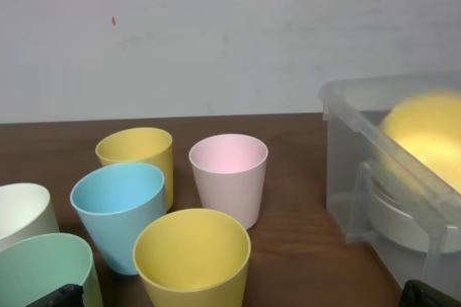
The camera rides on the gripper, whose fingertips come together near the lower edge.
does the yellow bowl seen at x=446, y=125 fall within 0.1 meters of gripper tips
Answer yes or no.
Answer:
no
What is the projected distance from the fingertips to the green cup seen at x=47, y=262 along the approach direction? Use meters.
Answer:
approximately 0.113 meters
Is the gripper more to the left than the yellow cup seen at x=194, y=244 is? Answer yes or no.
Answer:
no
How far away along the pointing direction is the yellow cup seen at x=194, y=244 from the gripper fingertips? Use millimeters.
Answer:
approximately 135 millimeters
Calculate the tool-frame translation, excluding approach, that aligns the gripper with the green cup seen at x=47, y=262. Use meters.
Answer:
left 0.133 meters and down 0.081 meters
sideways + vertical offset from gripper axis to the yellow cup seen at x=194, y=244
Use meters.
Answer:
left 0.031 meters and down 0.081 meters
